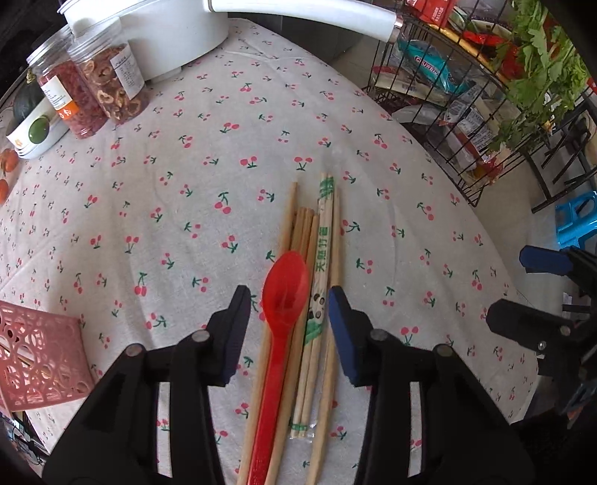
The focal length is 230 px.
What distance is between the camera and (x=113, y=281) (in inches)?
5.32

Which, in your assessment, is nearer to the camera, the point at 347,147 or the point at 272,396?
the point at 272,396

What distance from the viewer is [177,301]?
5.34 inches

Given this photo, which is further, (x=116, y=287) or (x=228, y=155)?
(x=228, y=155)

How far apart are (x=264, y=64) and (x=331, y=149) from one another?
15.7 cm

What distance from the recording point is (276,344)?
12.3 centimetres

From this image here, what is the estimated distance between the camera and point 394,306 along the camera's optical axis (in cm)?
14.1

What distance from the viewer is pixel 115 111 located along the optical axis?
167 mm

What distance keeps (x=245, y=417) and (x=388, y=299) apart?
0.412 ft

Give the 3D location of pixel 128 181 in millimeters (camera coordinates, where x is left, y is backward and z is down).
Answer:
(141, -163, -47)

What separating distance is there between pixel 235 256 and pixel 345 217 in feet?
0.27

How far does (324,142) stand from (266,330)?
0.15 m

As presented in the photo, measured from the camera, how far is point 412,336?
0.13 metres

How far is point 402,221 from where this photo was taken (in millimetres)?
163

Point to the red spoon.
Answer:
[284, 295]

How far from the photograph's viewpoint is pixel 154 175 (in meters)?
0.17

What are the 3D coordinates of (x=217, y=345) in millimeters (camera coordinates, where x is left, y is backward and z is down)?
(24, -69, 38)

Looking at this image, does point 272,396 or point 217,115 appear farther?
point 217,115
